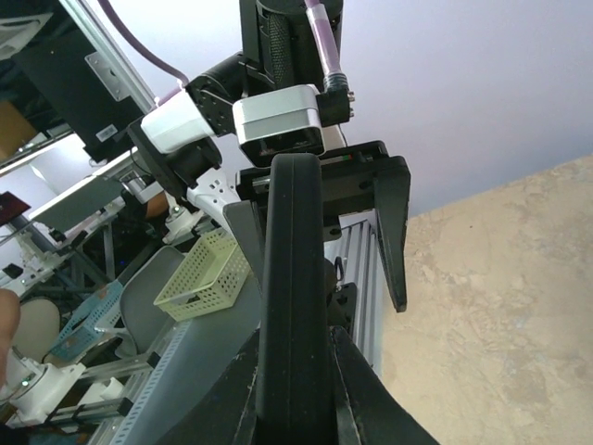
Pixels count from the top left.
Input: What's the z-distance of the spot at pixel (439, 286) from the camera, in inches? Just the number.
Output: 22.3
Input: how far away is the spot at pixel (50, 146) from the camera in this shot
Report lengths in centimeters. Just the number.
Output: 341.1
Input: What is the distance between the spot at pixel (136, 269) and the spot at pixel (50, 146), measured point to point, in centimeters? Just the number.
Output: 144.1
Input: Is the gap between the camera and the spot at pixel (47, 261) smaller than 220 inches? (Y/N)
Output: Y
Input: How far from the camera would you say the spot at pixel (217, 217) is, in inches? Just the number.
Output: 21.2
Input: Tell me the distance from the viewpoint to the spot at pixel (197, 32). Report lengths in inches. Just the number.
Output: 27.4
